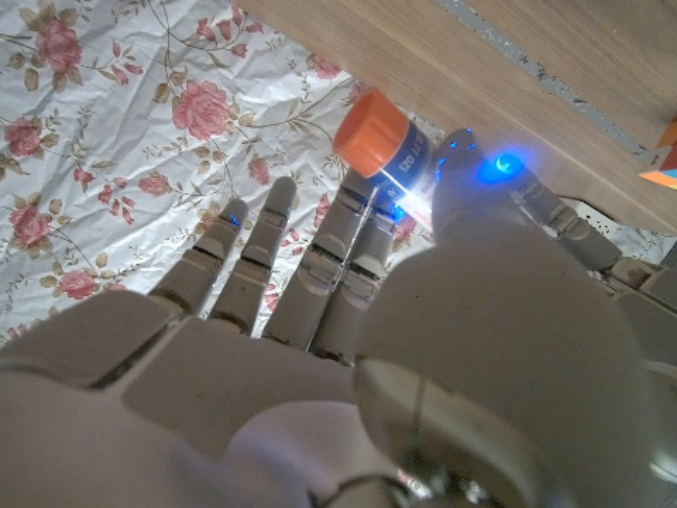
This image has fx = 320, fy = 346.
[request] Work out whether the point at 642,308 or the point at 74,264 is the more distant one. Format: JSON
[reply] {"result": "point at 74,264"}
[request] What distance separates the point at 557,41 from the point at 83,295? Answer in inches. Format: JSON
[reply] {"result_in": 25.9}
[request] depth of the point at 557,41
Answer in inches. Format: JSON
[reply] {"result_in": 11.2}
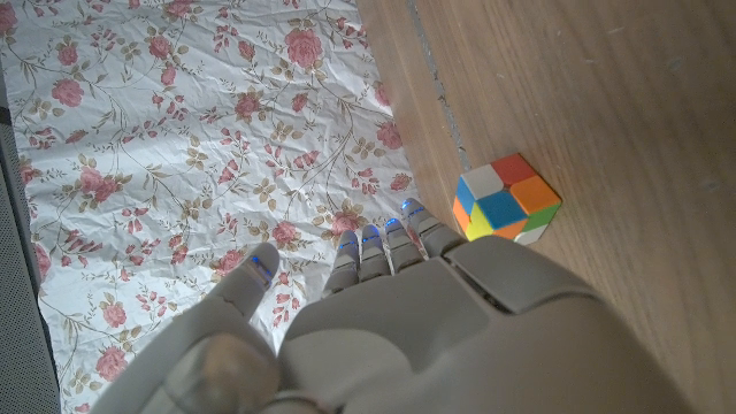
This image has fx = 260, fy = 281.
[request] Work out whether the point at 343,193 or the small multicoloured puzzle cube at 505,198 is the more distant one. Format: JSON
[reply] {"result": "point at 343,193"}
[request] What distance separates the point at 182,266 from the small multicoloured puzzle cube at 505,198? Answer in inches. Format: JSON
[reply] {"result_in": 22.7}
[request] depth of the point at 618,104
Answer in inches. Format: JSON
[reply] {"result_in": 4.7}
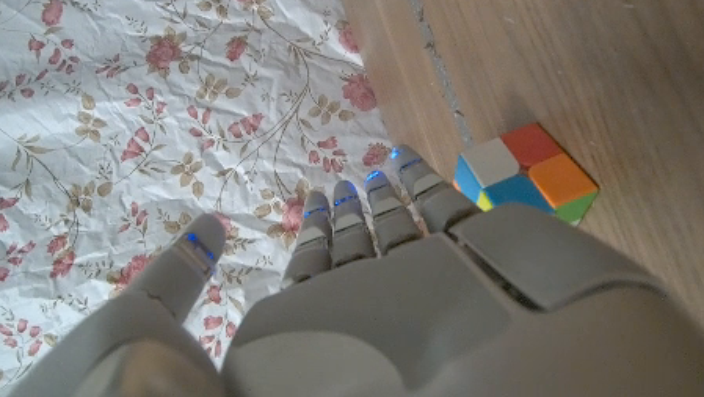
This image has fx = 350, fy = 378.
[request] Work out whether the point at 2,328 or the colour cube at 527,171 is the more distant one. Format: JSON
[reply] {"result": "point at 2,328"}
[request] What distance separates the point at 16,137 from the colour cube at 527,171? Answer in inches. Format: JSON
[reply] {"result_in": 27.2}
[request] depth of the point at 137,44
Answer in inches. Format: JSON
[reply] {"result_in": 21.2}
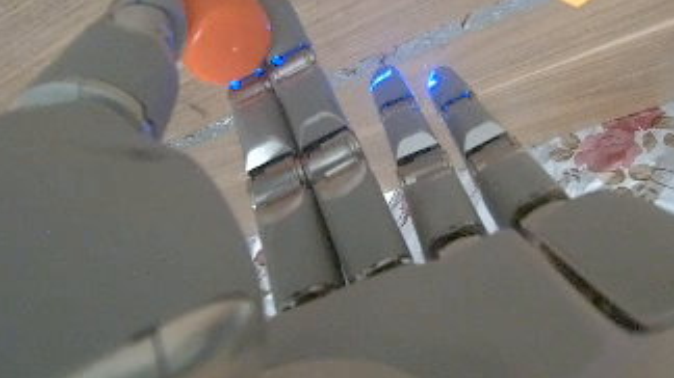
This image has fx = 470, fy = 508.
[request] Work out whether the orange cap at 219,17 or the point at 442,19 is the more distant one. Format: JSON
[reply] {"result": "point at 442,19"}
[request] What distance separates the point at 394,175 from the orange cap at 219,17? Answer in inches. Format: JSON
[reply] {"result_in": 15.6}
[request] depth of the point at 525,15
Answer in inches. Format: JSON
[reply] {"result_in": 11.2}
